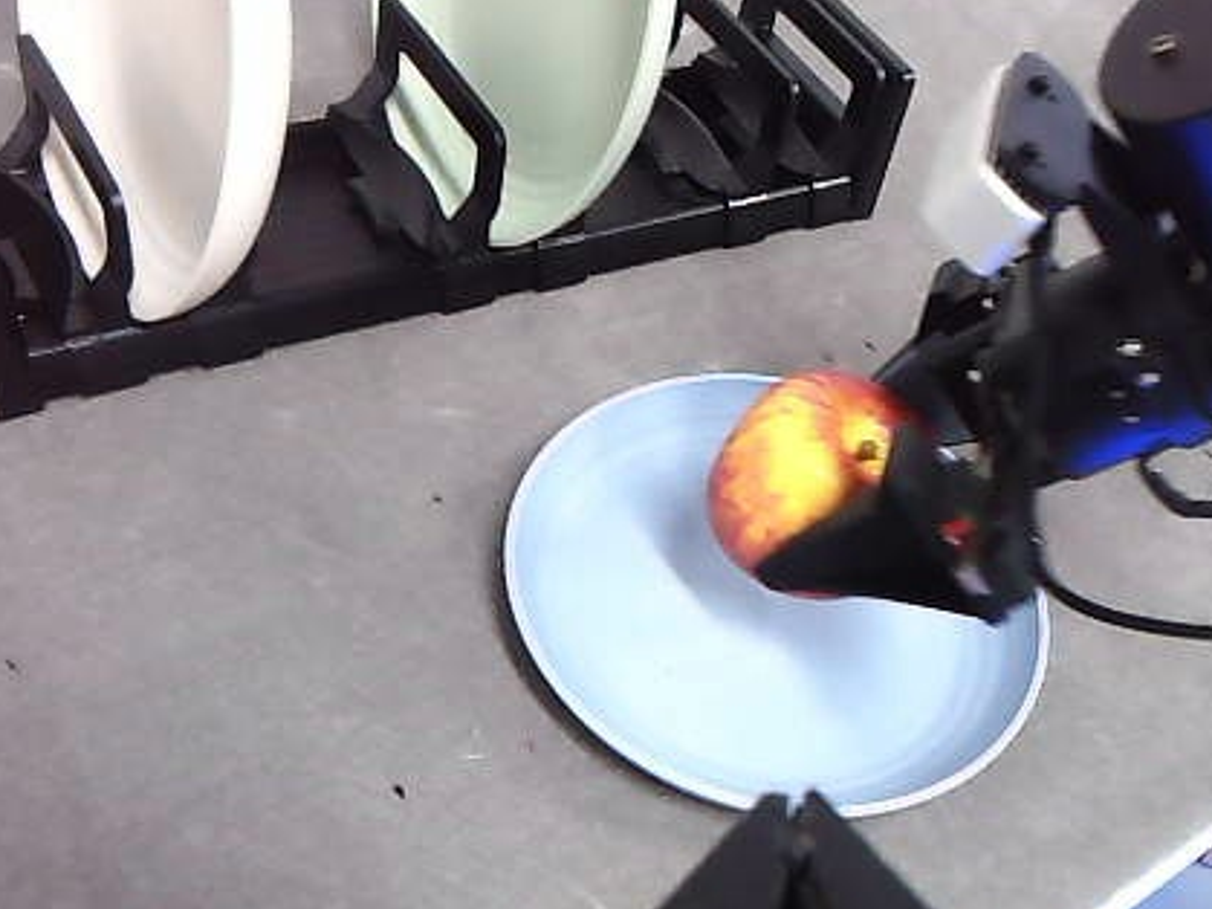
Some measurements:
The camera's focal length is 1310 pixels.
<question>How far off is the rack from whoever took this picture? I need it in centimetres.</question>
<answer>61.4 centimetres.</answer>
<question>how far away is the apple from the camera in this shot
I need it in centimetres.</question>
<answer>41.2 centimetres.</answer>
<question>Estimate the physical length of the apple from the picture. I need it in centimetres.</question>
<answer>7.2 centimetres.</answer>
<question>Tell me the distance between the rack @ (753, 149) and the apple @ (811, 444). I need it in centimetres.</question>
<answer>25.7 centimetres.</answer>
